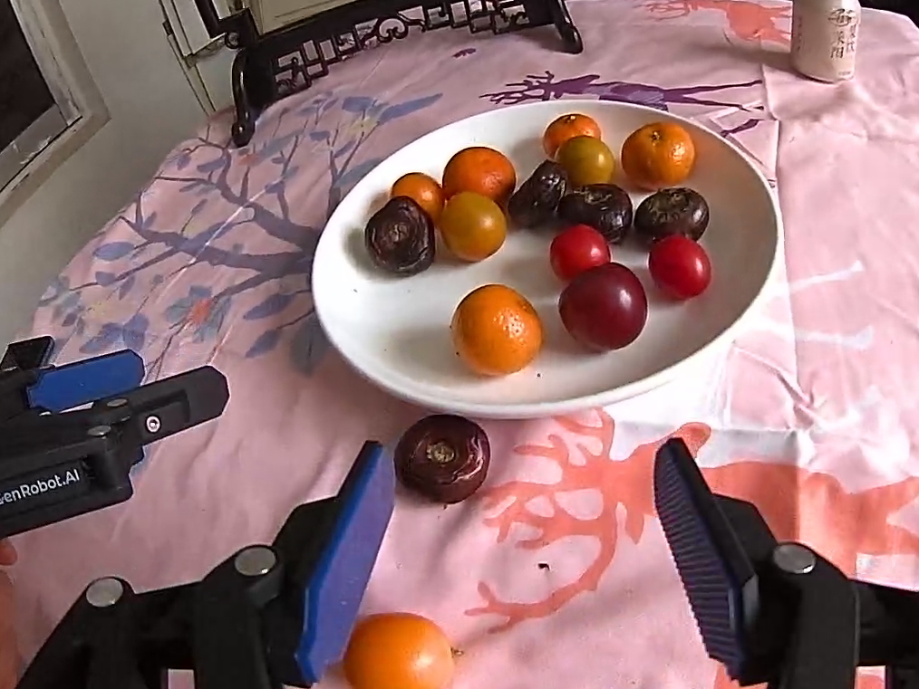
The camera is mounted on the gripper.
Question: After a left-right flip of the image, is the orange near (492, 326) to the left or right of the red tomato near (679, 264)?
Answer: right

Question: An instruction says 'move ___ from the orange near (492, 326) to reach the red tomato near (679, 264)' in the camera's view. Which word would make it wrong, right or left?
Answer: left

